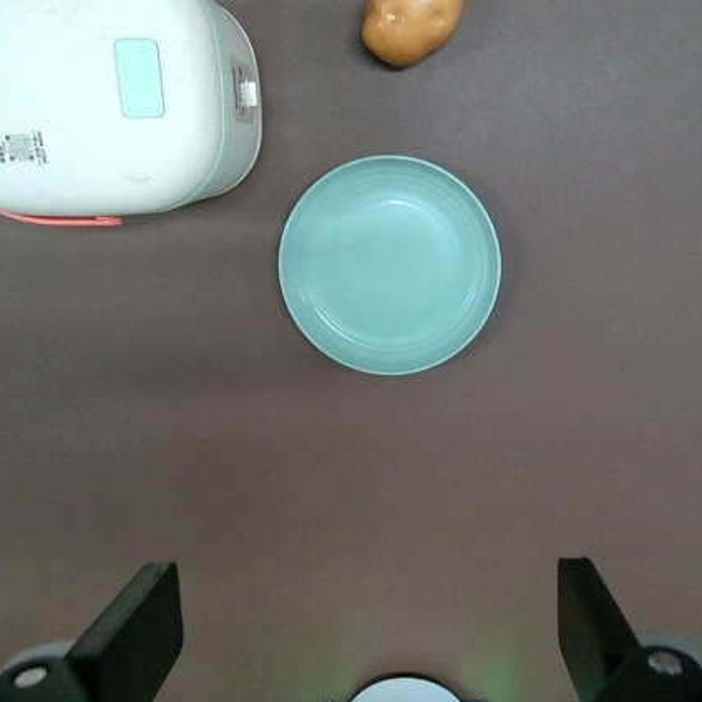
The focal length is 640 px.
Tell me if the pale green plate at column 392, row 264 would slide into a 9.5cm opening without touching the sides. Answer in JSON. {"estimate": false}
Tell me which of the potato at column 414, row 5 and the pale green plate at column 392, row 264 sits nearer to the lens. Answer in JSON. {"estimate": "potato"}
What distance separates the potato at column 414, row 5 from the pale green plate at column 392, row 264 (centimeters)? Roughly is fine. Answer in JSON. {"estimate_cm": 21}
